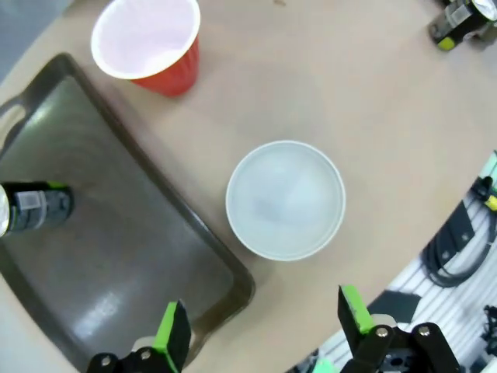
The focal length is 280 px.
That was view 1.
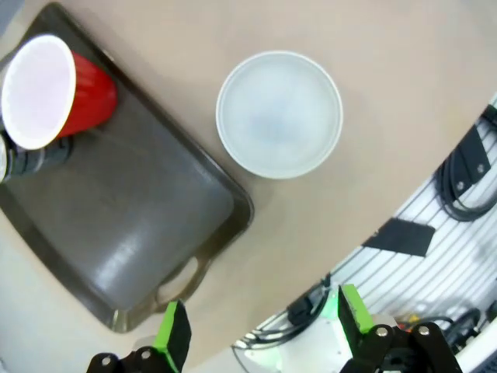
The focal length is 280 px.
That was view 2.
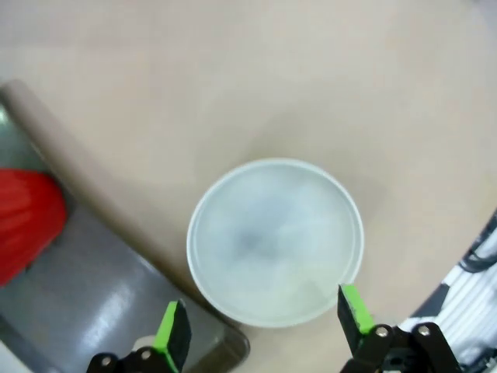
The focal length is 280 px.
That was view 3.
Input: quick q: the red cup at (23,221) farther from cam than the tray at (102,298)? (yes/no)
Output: no
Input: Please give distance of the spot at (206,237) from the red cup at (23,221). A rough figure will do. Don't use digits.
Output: fourteen centimetres
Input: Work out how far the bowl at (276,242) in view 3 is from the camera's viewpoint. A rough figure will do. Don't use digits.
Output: twenty-two centimetres
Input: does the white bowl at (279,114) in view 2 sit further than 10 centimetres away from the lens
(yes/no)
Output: yes
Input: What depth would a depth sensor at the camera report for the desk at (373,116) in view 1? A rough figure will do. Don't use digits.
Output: thirty centimetres
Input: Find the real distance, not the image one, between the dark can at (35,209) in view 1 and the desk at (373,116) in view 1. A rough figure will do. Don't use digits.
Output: thirty-eight centimetres
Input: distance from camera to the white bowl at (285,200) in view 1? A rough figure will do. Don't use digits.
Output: thirty centimetres
